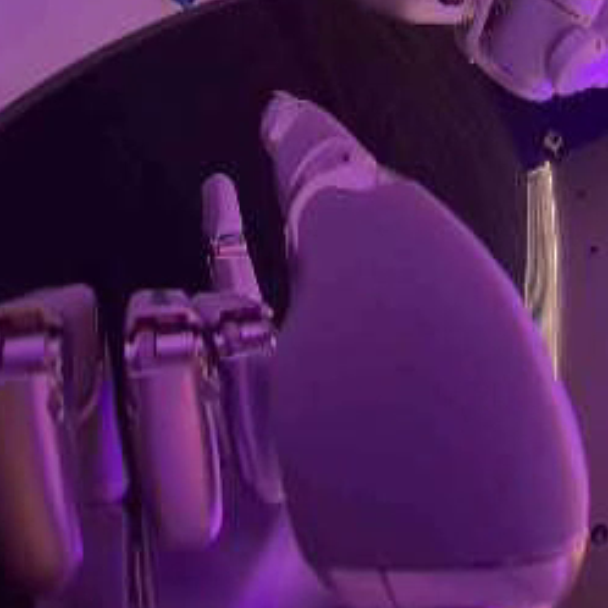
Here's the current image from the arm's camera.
Measured from the camera, the farther of the point at (25,84) and the point at (152,23) is the point at (152,23).
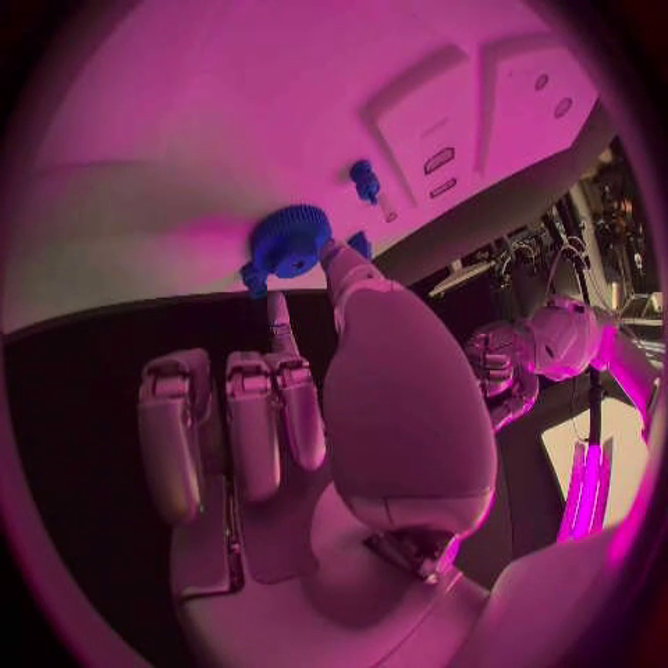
Measured from the camera, the farther of the small blue toothed gear at (290,241) and the short blue peg at (365,180) is the small blue toothed gear.
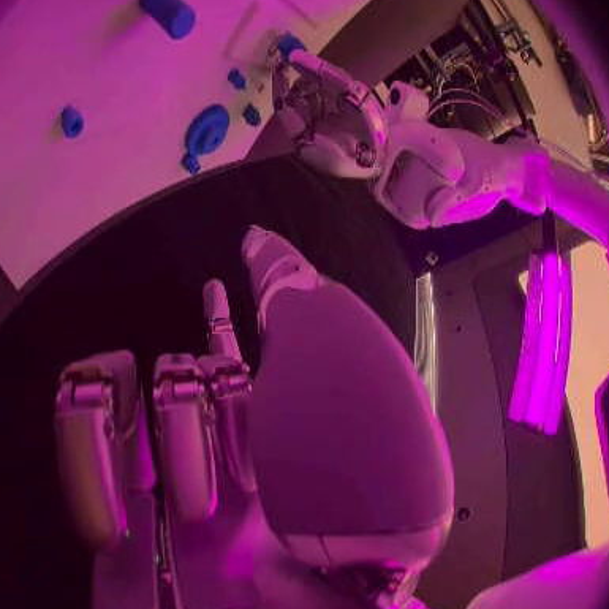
Measured from the camera, the farther of the point at (423,269) and the disc at (206,130) is the point at (423,269).
